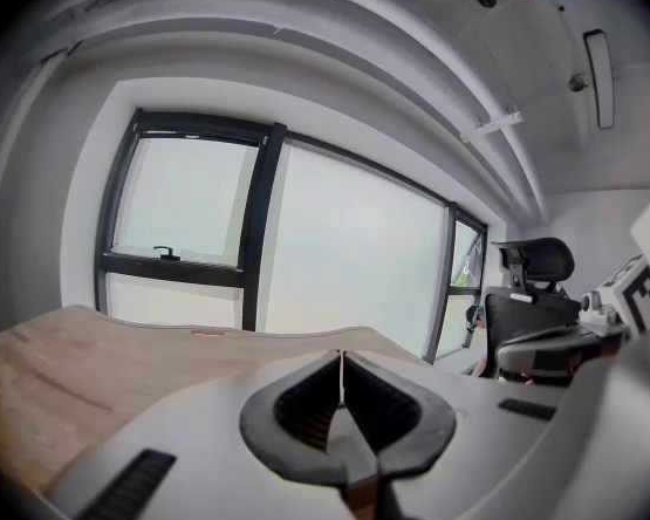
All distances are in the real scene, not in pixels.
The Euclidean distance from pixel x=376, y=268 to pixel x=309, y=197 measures 69.6 centimetres.
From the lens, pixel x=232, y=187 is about 91.0 centimetres away.
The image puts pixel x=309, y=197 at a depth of 108.3 centimetres.
